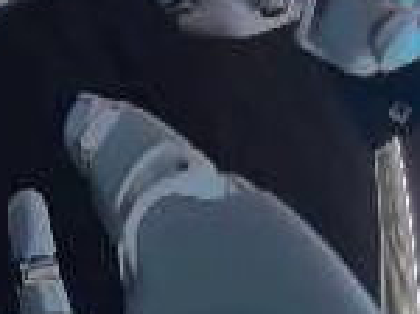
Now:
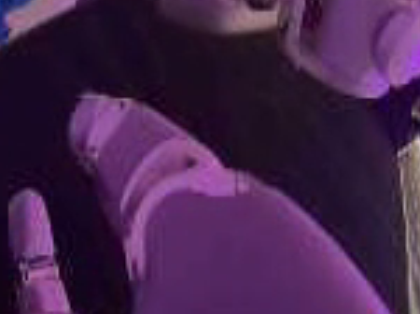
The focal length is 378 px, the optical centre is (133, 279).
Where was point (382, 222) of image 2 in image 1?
[357, 220]
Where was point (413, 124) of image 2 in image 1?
[391, 125]
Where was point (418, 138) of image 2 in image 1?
[396, 139]
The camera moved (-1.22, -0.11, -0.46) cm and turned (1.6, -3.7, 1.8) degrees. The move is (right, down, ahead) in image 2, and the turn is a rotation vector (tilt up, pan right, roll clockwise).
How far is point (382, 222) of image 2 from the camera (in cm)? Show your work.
Same point in image 1: (357, 220)
Lens distortion: too large to triangulate
Depth by eye: about 166.8 cm
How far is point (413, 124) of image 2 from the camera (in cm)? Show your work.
Same point in image 1: (391, 125)
Lens distortion: too large to triangulate
Depth by eye: about 207.7 cm
